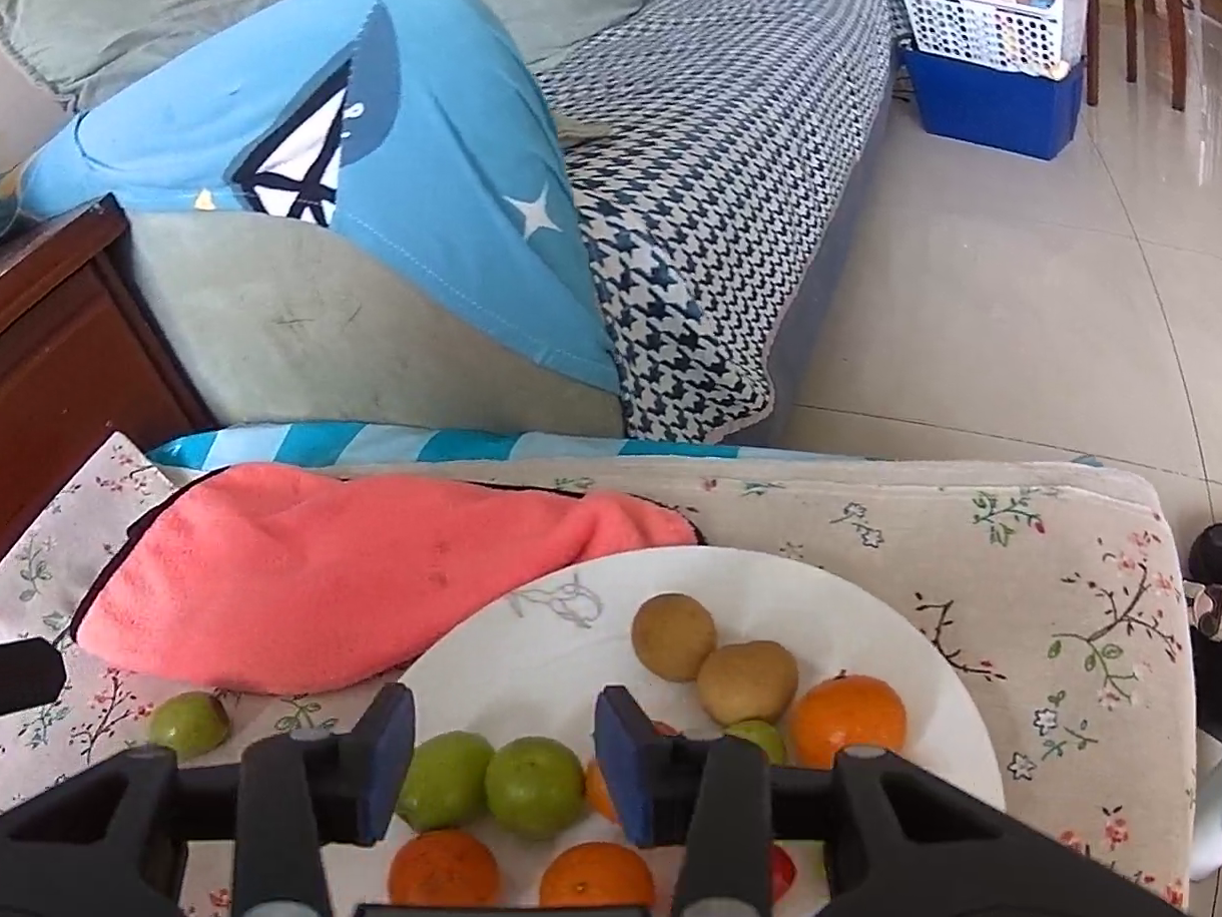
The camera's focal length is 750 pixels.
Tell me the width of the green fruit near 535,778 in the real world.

28 millimetres

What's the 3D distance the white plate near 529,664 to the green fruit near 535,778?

60 millimetres

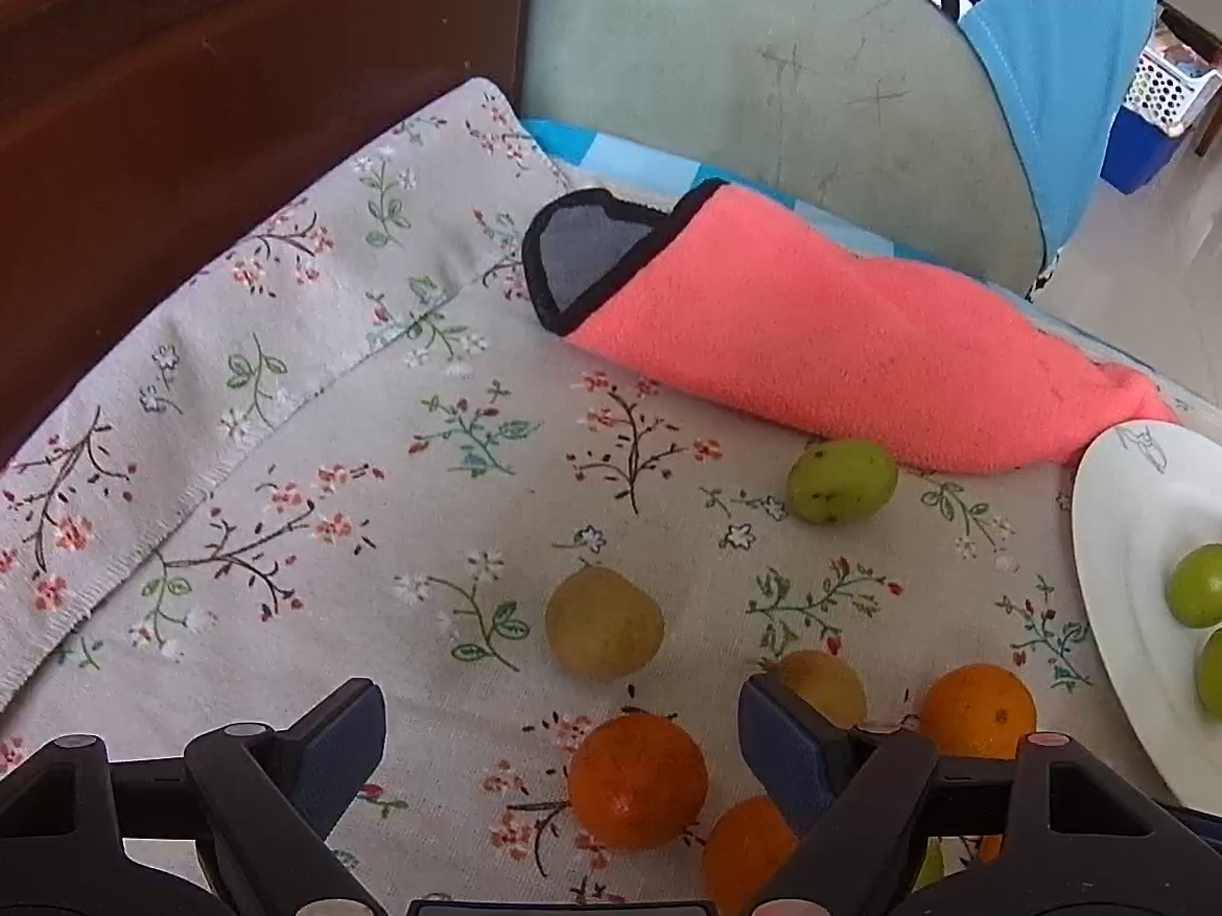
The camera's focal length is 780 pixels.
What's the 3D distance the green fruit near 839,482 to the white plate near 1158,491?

169 millimetres

